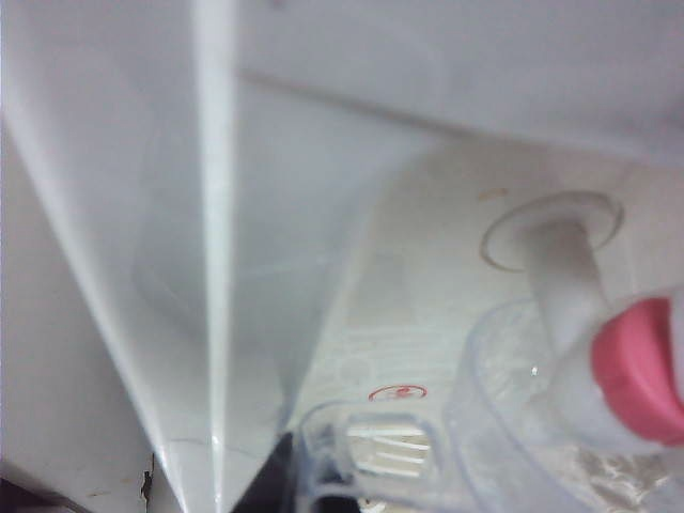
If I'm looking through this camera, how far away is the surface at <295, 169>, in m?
0.125 m
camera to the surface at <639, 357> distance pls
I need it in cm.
8.4 cm
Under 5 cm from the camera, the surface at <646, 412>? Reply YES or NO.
NO
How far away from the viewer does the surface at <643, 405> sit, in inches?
3.2 in
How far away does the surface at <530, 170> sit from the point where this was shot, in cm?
12.2 cm
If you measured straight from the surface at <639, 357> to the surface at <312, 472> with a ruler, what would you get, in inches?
2.4 in
